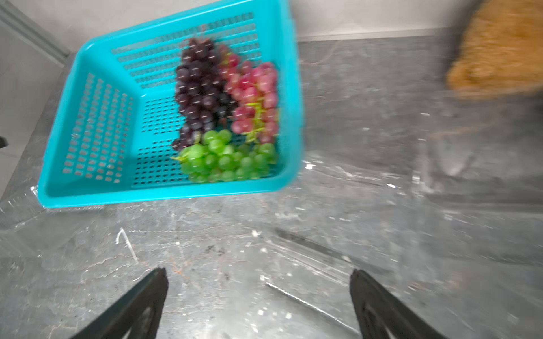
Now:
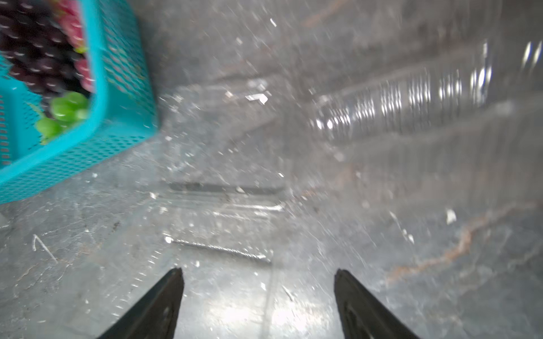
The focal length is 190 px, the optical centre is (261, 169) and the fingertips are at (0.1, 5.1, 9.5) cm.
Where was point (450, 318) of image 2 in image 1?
out of view
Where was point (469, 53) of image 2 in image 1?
out of view
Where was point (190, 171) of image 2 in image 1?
[297, 224]
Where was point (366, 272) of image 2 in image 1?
out of view
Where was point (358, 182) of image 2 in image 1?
[471, 293]
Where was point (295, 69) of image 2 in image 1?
[415, 168]
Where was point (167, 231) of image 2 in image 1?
[262, 272]
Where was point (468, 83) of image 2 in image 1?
out of view
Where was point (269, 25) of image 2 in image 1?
[395, 125]
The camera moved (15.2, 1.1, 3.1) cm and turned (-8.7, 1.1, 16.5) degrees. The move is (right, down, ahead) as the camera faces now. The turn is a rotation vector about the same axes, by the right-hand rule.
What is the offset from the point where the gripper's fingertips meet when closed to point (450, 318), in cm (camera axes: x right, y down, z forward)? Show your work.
Same point in image 1: out of view, so can't triangulate
Estimated depth: about 17.4 cm
Right of the camera: about 17.3 cm
Down from the camera: about 12.7 cm
From the fingertips = (right, down, depth) - fingertips = (17.3, 12.7, 17.4) - (0.1, 5.1, 9.5) = (17.2, 7.6, 7.9) cm
Between the fingers? no
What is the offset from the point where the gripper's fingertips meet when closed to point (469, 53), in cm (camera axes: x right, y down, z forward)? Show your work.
Same point in image 1: out of view, so can't triangulate
Estimated depth: about 18.3 cm
Right of the camera: about 20.1 cm
Down from the camera: about -10.5 cm
From the fingertips = (right, down, depth) - fingertips = (20.1, -10.5, 18.3) - (0.1, 5.1, 9.5) = (20.0, -15.6, 8.8) cm
Between the fingers? no
